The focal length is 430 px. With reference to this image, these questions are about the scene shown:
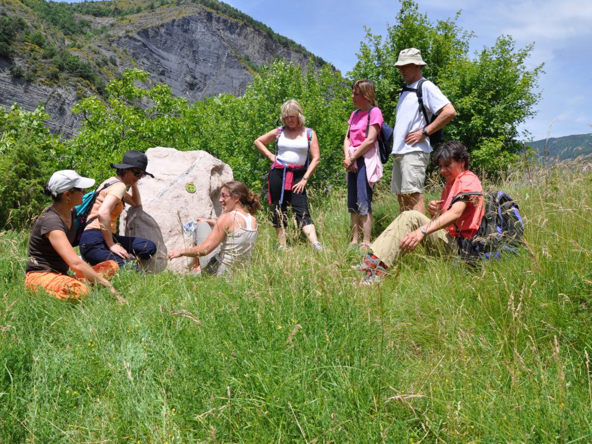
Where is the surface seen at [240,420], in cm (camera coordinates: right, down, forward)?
(-26, 93, 203)

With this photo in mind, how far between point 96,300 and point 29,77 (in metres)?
66.5

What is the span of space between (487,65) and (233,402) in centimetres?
1973

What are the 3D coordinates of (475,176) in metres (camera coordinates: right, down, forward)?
(1.56, -0.39, 3.80)

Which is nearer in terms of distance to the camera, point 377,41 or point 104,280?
point 104,280

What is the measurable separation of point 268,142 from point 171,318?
3.82 meters

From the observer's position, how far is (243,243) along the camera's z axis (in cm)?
470

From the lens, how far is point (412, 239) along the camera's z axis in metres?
3.71

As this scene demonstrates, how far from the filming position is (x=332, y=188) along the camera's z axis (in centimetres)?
1010

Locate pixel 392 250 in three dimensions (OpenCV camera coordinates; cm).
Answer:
(86, 25, 388)

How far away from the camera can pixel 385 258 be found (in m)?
3.89

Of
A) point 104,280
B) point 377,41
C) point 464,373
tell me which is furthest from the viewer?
point 377,41

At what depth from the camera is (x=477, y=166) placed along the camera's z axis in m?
18.9

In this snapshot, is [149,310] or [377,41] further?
[377,41]

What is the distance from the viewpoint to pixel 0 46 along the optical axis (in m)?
54.5

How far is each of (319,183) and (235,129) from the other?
8.84 feet

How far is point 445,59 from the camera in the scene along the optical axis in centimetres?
1978

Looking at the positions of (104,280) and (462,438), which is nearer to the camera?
(462,438)

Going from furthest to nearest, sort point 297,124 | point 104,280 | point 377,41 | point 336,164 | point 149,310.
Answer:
point 377,41, point 336,164, point 297,124, point 104,280, point 149,310

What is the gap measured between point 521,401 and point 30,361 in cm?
280

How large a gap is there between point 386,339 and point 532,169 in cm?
391

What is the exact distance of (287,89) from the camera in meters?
11.0

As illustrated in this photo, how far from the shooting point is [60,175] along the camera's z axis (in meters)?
3.95
